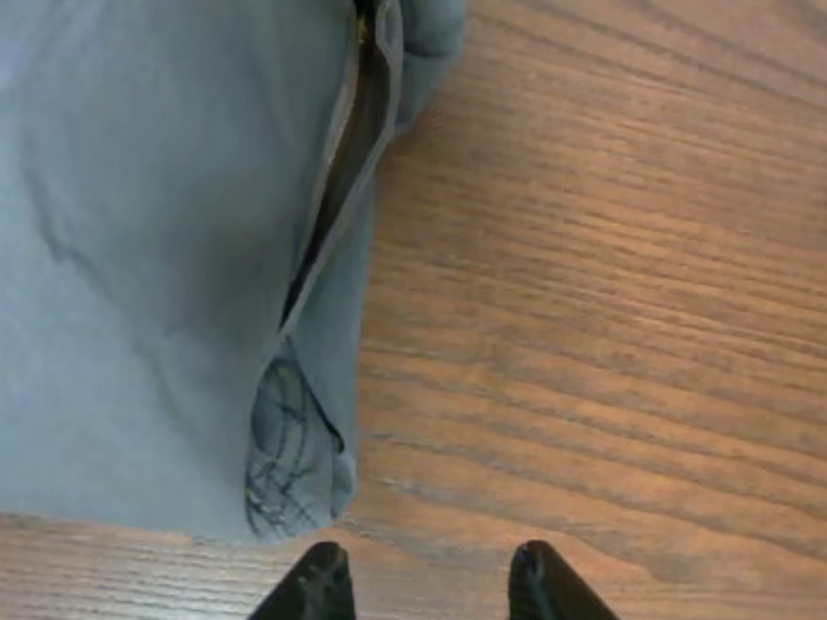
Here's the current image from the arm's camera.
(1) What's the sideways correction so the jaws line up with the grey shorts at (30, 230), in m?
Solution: 0.093 left
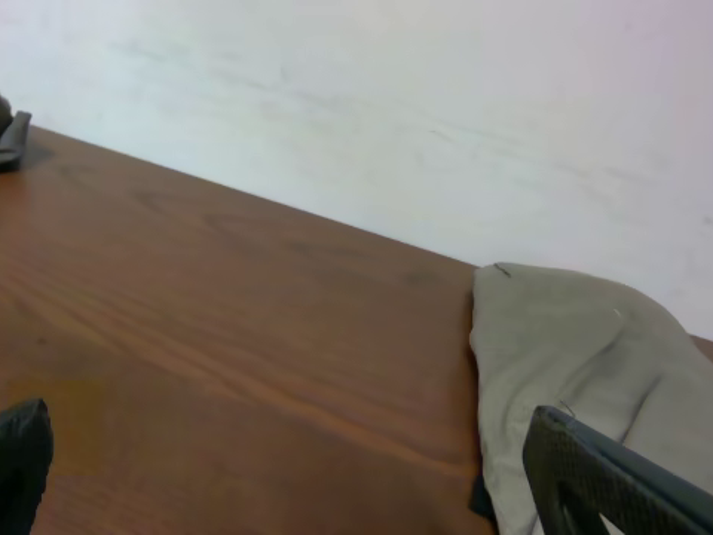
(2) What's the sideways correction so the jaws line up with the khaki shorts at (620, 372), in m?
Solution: 0.250 right
